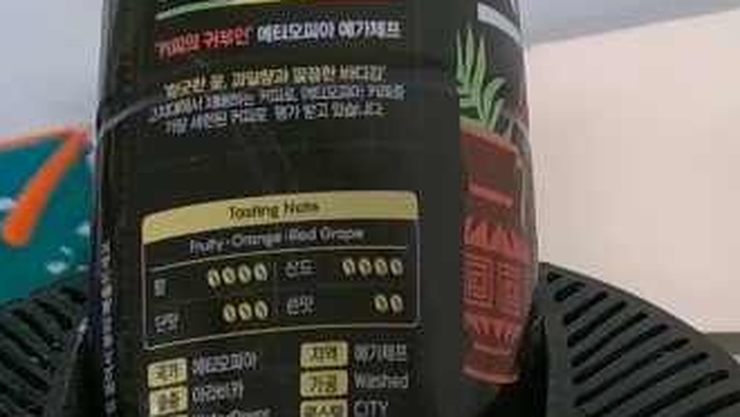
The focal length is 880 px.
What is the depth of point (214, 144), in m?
0.099
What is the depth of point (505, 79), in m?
0.109
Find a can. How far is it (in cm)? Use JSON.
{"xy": [315, 229], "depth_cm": 9.7}
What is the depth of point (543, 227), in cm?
40.3
